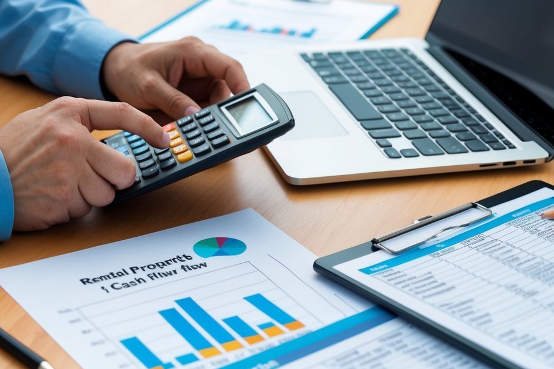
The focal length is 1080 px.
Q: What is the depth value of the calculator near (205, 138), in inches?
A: 35.5 inches.
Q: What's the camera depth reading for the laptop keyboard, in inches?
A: 40.2 inches.
